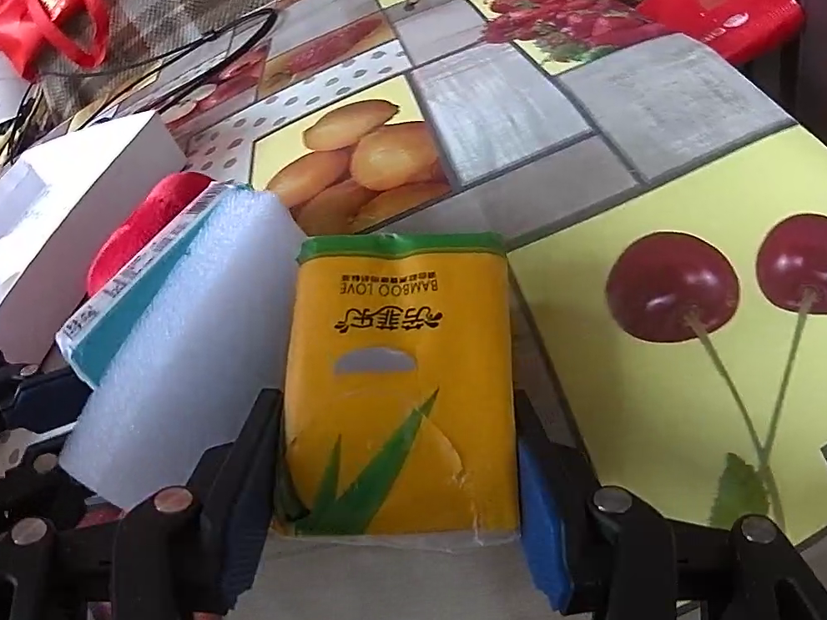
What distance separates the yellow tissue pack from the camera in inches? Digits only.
3.9
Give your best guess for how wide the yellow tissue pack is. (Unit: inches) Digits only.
1.8
